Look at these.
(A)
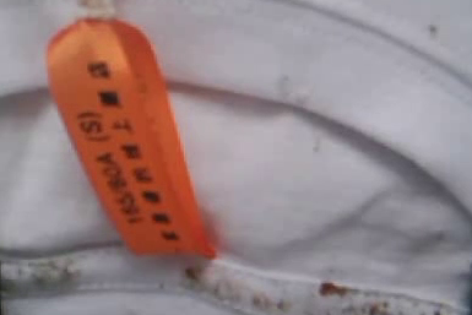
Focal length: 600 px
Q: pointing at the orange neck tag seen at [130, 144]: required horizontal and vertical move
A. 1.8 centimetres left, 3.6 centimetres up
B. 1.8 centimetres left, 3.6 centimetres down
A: A
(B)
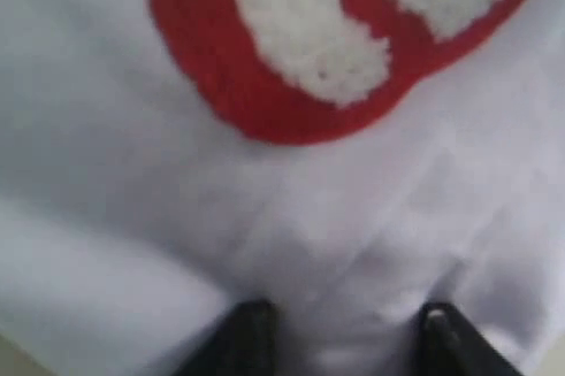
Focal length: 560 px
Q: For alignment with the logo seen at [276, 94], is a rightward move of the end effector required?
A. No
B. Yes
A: A
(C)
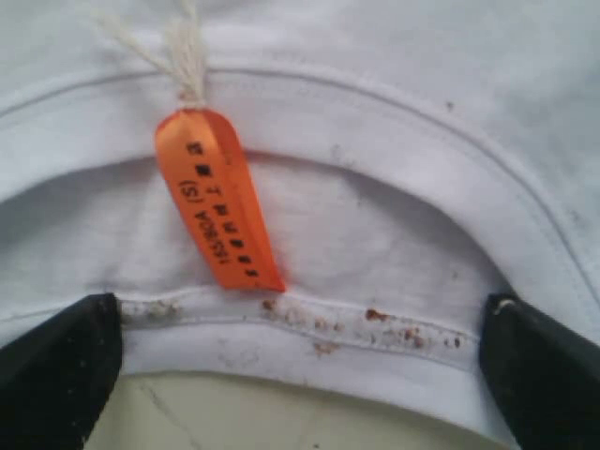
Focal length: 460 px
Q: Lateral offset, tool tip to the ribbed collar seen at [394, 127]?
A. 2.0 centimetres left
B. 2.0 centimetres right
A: B
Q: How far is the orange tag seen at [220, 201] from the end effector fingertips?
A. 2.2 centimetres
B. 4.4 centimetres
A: B
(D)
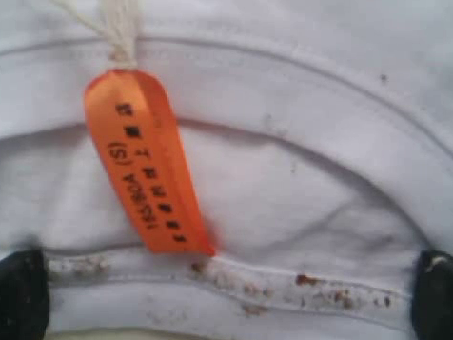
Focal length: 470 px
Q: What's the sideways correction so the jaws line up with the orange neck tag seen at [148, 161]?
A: 1.8 centimetres left
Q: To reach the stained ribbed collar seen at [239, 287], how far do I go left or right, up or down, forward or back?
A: 0.1 centimetres right, 0.2 centimetres down, 0.2 centimetres forward
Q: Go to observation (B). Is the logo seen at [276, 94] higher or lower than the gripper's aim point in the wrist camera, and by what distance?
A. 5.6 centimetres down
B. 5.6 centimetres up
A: B
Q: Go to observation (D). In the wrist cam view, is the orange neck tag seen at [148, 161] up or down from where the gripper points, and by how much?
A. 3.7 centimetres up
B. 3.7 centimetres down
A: A
